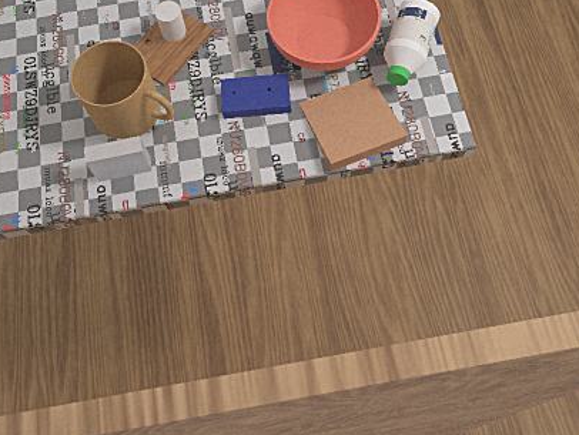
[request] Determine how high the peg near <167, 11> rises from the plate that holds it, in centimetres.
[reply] 5.0 cm
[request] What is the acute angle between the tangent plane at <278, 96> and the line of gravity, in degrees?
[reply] 89 degrees
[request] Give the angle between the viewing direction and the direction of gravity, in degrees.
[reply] 20 degrees
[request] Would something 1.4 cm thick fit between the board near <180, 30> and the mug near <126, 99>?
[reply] no
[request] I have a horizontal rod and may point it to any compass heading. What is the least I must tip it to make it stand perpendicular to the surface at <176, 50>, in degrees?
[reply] 90 degrees
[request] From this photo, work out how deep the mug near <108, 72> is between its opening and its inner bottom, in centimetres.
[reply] 9.5 cm
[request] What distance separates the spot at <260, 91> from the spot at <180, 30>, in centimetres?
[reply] 15.4 cm
